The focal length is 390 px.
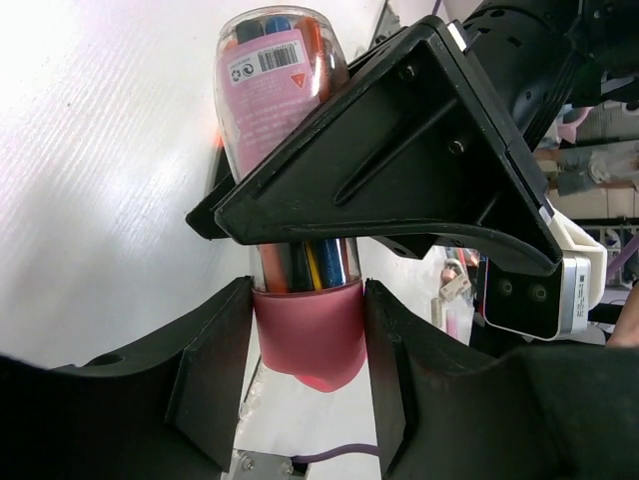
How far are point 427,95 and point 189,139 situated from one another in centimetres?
24.4

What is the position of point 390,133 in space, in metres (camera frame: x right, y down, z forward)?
(0.022, -0.035, 0.128)

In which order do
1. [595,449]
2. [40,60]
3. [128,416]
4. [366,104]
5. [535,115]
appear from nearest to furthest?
[595,449] < [128,416] < [366,104] < [535,115] < [40,60]

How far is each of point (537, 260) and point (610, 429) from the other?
5.19 inches

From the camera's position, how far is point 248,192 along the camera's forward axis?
12.1 cm

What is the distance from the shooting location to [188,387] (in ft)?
0.261

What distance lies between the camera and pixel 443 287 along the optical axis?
2.402 ft

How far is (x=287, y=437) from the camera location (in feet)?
1.320

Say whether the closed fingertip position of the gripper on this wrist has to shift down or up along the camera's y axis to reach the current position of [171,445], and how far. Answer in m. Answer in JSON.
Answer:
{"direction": "down", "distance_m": 0.019}

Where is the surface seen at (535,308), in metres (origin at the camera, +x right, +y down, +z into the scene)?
(0.103, 0.033, 0.188)

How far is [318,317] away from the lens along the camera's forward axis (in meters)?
0.130

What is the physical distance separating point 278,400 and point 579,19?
375 mm

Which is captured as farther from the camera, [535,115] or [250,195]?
[535,115]

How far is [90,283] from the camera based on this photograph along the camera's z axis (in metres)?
0.260

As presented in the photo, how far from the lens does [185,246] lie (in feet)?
1.039

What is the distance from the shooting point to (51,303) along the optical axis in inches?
9.52

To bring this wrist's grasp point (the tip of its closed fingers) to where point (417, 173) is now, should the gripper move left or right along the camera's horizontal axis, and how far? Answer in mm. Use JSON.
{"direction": "right", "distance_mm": 39}

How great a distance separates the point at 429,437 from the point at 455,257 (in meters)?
0.742

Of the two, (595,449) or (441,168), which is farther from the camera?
(441,168)

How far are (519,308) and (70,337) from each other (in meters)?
0.269

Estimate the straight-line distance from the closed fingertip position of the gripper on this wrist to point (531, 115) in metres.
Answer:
0.125

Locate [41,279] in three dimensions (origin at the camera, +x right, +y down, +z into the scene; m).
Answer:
(-0.173, 0.024, 0.238)

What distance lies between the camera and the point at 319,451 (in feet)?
1.459

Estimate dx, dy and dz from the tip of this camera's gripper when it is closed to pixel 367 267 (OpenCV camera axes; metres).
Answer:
(0.067, 0.018, 0.381)

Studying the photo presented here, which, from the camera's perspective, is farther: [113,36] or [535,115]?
[113,36]

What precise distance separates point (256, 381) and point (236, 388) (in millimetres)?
268

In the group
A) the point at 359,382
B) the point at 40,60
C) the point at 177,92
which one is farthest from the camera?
the point at 359,382
